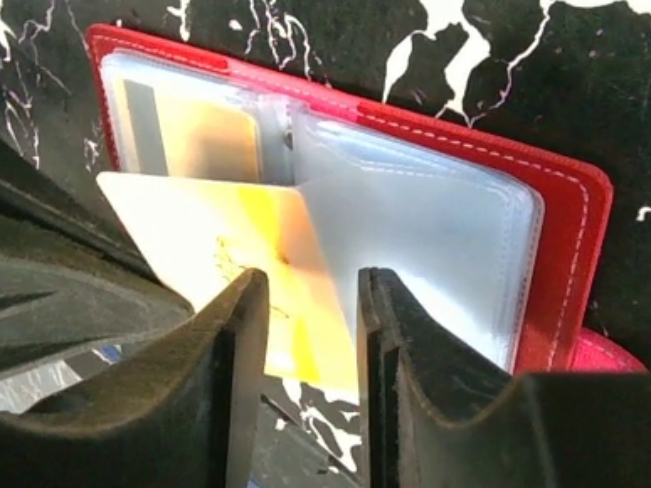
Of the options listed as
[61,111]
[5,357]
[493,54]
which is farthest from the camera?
[61,111]

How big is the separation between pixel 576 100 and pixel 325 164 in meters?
0.060

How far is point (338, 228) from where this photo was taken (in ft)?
0.528

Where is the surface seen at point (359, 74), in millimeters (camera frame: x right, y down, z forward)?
(8, -39, 150)

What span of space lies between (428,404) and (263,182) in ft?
0.374

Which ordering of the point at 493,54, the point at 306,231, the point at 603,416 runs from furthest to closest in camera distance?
the point at 306,231
the point at 493,54
the point at 603,416

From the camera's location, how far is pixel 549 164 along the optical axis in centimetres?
12.8

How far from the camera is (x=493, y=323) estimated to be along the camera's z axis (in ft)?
0.491

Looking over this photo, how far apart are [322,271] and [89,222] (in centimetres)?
6.4

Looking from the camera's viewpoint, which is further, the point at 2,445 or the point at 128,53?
the point at 128,53

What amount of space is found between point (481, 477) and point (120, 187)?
0.129 meters

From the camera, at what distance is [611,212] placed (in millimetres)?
128

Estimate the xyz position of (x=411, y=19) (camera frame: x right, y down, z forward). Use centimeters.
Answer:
(1.8, -4.6, 13.4)

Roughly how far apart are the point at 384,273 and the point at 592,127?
0.163 feet

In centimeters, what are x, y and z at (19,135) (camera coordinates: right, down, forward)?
(-12.8, -4.6, 27.8)

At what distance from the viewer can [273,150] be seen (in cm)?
16.8

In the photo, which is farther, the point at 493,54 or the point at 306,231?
the point at 306,231

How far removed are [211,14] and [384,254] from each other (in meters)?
0.077

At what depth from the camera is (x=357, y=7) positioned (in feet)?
0.462

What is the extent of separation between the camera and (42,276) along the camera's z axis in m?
0.167

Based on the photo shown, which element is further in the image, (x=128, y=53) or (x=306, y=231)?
(x=128, y=53)

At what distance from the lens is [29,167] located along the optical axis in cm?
17.3

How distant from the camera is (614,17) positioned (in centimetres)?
10.9
